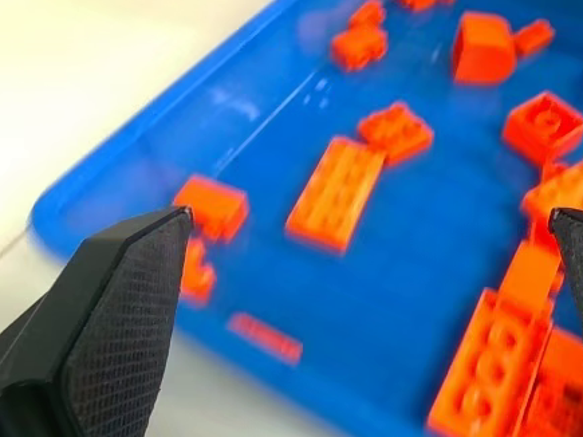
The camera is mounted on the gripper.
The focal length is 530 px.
> Along the viewing direction, how far away is pixel 534,79? Answer in a sentence.
The depth at pixel 534,79 is 12.3 inches.
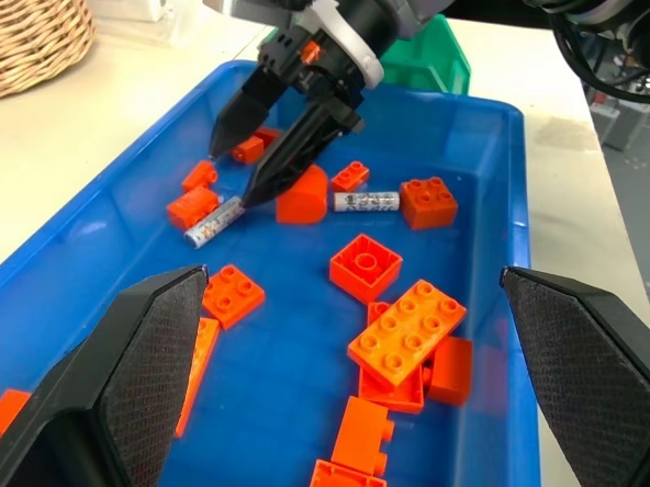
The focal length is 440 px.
> Along the viewing direction, how far away is pixel 158,292? Answer in a sentence.
The depth at pixel 158,292 is 3.1 inches.
